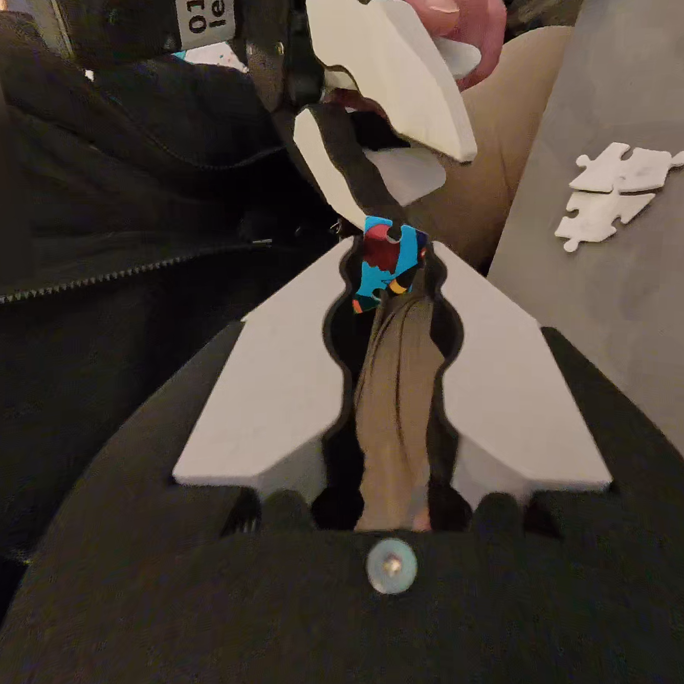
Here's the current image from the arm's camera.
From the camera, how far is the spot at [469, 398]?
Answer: 7.6cm
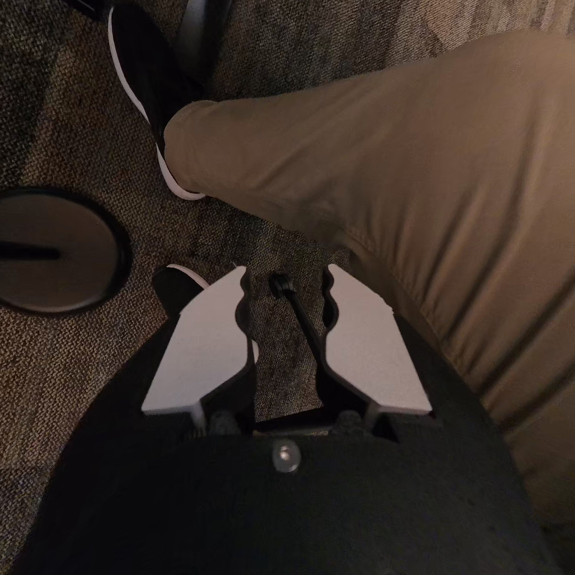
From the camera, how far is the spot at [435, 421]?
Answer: 5.8cm
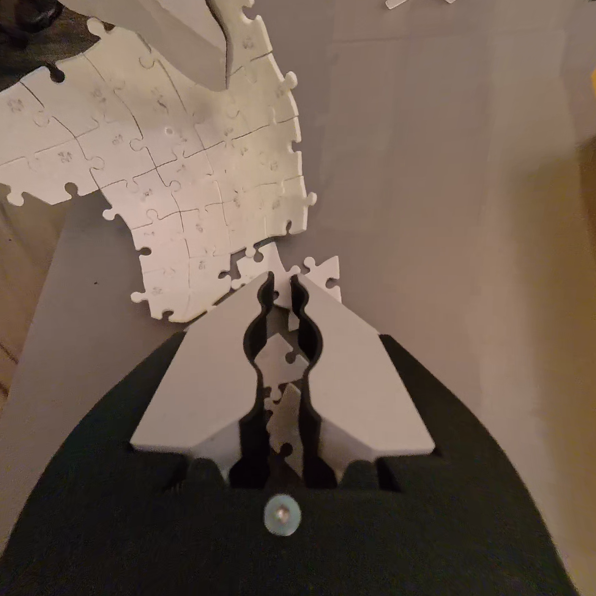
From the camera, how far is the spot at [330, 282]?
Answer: 15.6cm
